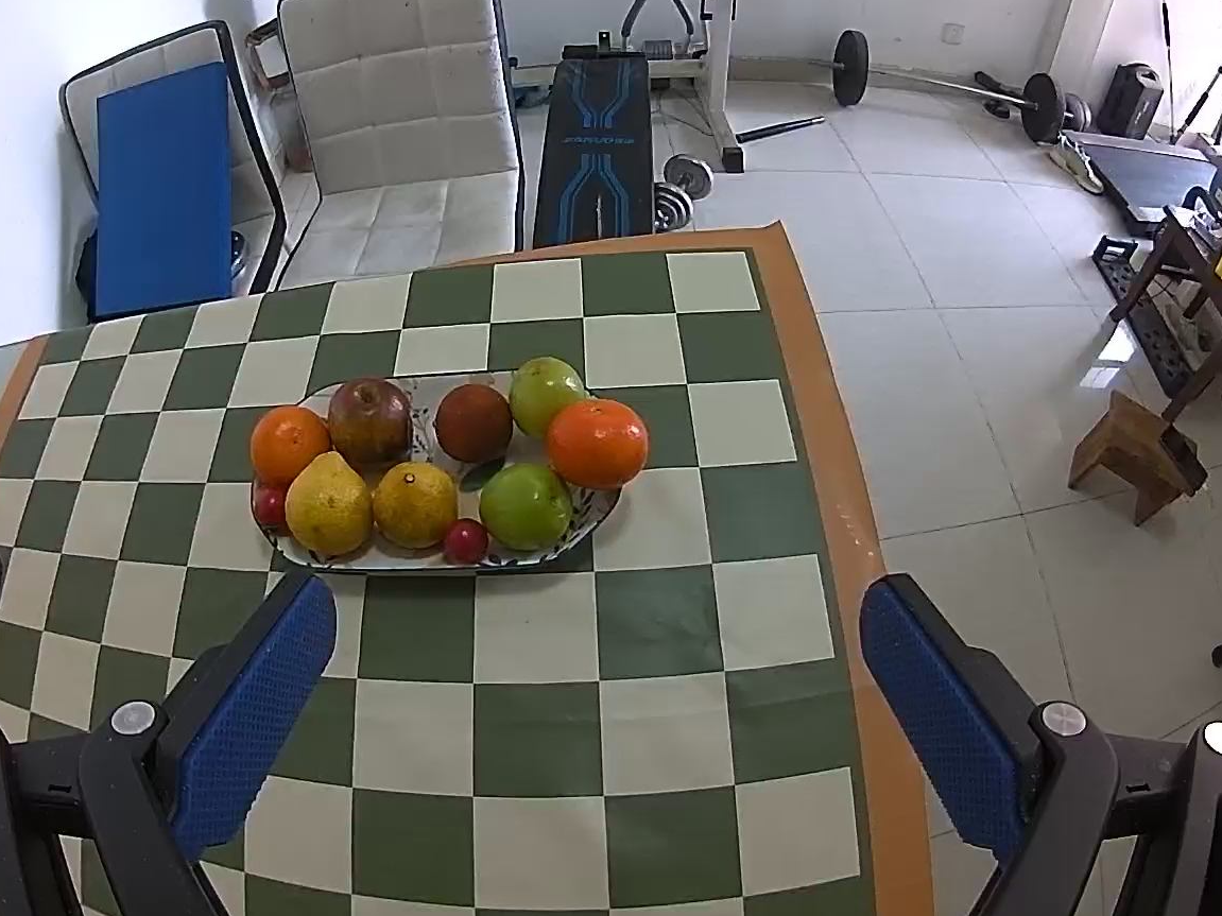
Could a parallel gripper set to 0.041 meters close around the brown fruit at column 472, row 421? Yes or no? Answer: No
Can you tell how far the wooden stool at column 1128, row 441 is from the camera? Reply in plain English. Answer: The wooden stool at column 1128, row 441 lies at roughly 1.036 meters from the camera.
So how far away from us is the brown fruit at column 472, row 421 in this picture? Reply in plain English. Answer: From where the picture was taken, the brown fruit at column 472, row 421 is about 0.440 meters away.
